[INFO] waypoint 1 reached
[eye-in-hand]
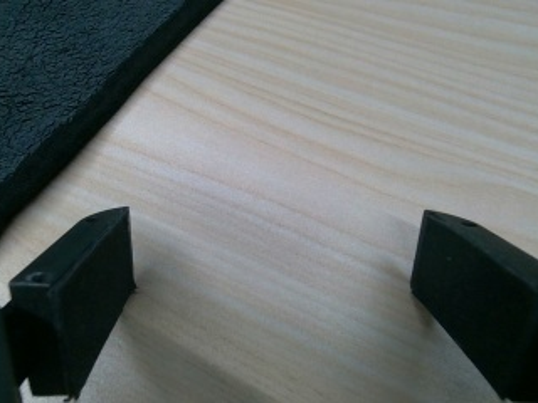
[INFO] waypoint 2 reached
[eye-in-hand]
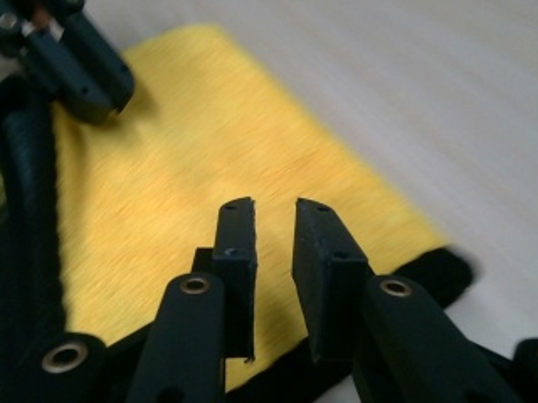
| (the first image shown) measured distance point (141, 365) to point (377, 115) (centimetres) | 11.4 |
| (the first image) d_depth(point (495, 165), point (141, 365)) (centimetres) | 4.1 |
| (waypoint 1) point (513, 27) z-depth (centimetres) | 16.9 |
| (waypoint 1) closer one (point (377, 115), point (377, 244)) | point (377, 244) |
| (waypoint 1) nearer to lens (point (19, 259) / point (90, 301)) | point (90, 301) |
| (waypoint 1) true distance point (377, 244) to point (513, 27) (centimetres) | 12.9 |
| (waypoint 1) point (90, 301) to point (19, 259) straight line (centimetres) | 5.4 |
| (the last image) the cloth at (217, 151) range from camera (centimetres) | 17.4 |
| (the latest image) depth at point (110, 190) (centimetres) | 16.2 |
